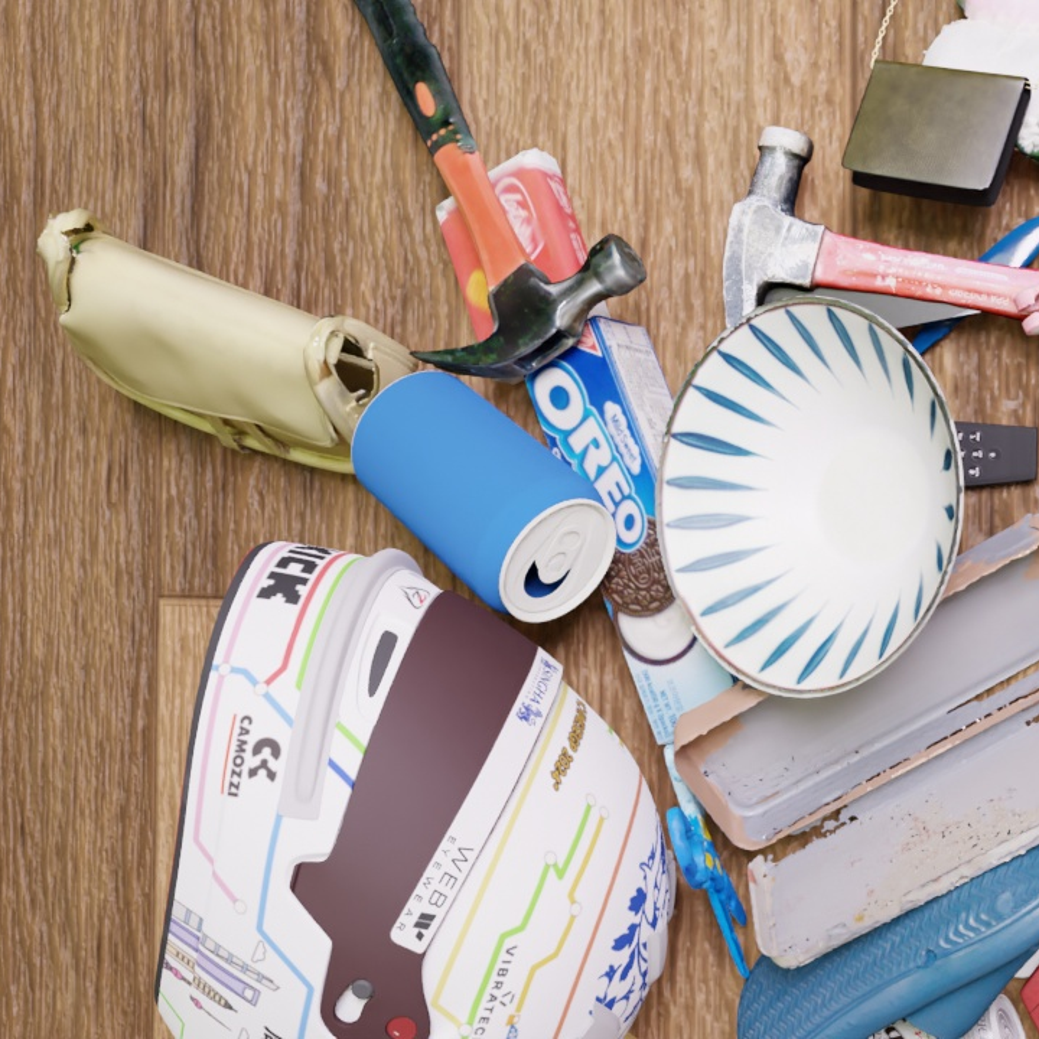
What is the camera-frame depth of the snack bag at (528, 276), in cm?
76.1
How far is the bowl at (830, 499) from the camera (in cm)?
60.6
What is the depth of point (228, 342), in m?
0.73
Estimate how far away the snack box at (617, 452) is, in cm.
70.7
